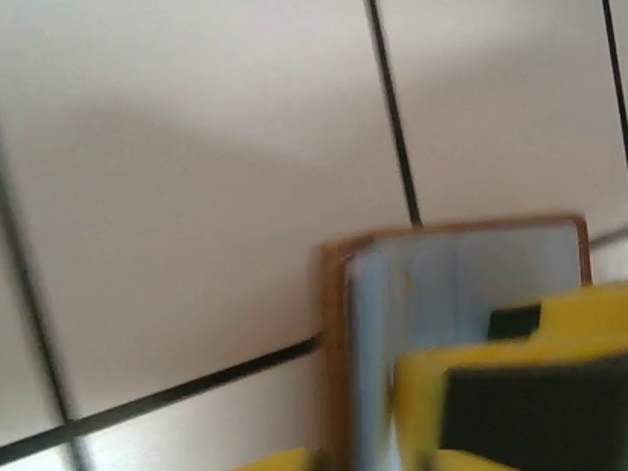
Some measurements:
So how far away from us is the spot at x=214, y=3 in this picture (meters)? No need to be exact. 0.15 m
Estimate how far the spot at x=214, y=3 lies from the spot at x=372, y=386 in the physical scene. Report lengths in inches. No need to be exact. 4 in
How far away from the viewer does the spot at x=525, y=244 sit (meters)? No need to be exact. 0.19 m
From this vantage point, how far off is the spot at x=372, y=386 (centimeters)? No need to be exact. 16 cm
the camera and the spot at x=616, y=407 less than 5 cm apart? no
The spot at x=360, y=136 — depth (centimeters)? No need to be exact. 17 cm
